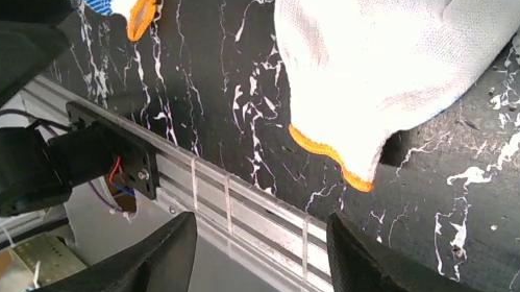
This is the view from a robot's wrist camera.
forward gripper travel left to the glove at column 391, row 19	0.111 metres.
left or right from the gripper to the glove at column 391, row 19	Right.
